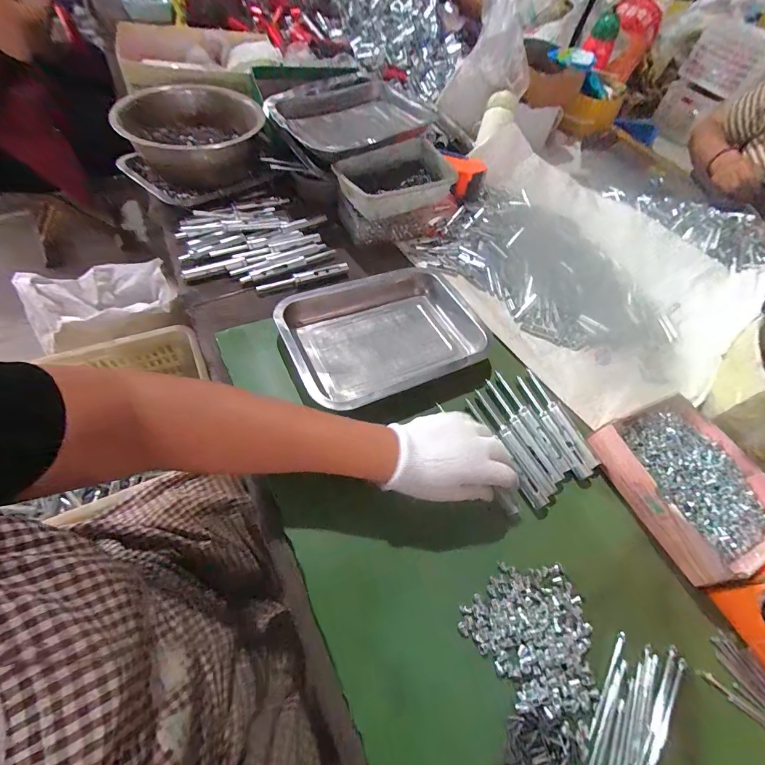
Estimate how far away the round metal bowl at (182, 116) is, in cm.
63.8
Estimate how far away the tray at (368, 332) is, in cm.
49.4
